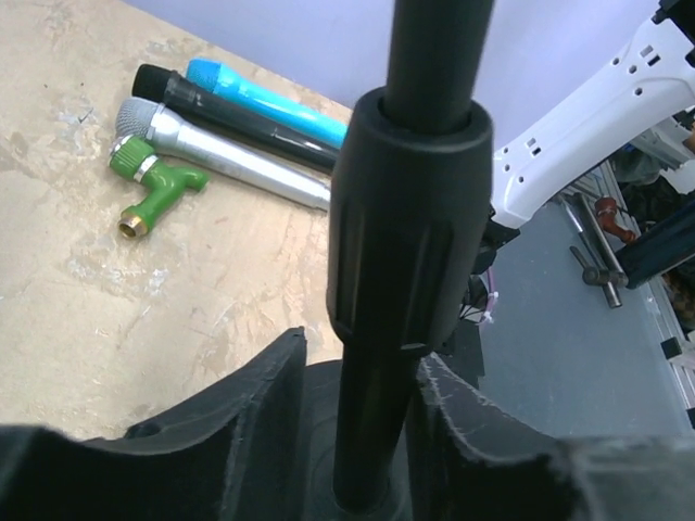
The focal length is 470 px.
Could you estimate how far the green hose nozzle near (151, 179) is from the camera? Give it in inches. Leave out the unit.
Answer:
17.6
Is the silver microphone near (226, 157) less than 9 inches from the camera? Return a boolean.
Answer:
false
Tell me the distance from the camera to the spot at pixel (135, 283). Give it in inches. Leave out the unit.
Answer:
16.0
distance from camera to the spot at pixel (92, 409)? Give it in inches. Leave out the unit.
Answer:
13.5
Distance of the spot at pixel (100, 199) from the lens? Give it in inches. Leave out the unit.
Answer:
17.1
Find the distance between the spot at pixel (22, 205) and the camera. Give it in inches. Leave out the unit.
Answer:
15.8
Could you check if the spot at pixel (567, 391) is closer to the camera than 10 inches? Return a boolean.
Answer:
false
